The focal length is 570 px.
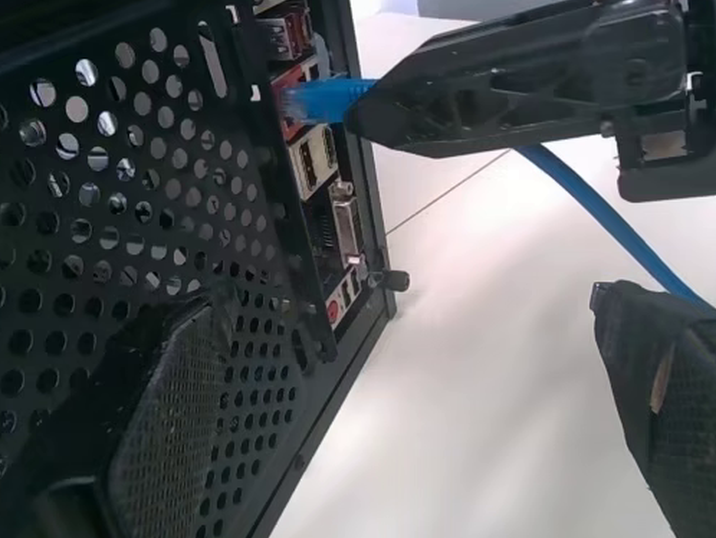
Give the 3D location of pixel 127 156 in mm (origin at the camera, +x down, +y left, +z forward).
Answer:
(-25, 52, 128)

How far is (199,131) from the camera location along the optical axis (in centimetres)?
14.7

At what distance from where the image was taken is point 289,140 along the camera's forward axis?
0.599 feet

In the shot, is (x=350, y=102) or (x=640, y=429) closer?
(x=640, y=429)

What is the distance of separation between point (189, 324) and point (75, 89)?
63 millimetres

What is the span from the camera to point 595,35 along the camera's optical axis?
102mm

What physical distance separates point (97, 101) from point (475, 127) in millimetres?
82

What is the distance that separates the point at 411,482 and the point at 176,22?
0.165 meters

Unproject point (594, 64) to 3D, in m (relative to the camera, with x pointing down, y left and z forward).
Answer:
(-0.039, -0.045, 0.106)

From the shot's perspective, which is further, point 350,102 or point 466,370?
point 466,370

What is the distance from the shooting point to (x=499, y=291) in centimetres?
27.7

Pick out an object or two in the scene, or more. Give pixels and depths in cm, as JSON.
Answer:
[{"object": "port", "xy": [302, 170], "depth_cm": 19.1}]

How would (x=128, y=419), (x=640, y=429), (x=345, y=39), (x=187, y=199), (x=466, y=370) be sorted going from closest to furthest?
(x=128, y=419), (x=640, y=429), (x=187, y=199), (x=345, y=39), (x=466, y=370)

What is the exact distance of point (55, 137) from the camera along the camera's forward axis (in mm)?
111

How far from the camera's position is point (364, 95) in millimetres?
148

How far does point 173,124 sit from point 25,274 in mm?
51

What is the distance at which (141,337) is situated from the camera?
0.081 meters

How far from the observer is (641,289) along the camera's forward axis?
0.293ft
